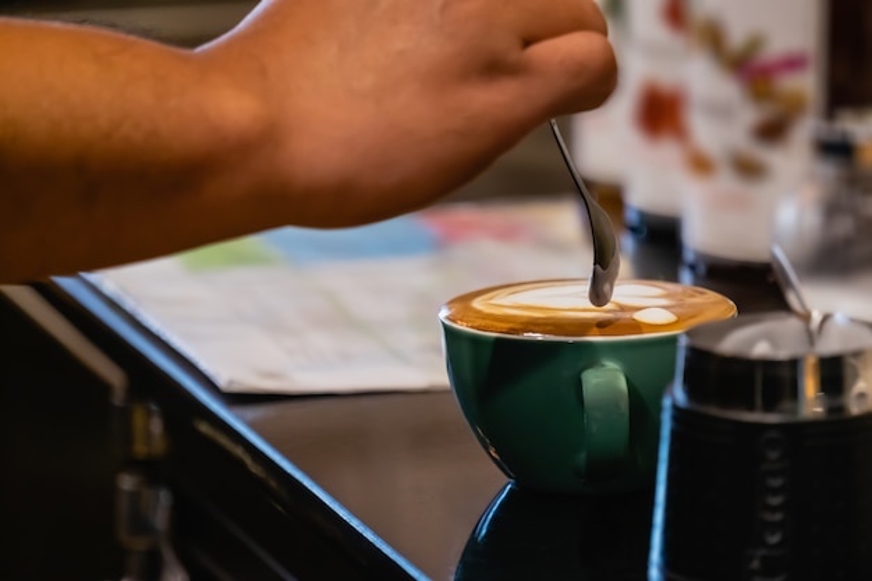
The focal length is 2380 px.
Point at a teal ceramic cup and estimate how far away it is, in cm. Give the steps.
Position in the image: (570, 375)
Endpoints: (458, 400), (734, 314)
Apparent size = sqrt((734 - 458)^2 + (400 - 314)^2) = 289 px
Real size ≈ 10.2 cm
Distance from the camera = focal length * real size / apparent size = 2380 * 10.2 / 289 = 84.0 cm
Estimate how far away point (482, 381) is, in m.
0.85
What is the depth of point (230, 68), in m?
0.79
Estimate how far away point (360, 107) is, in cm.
80.1
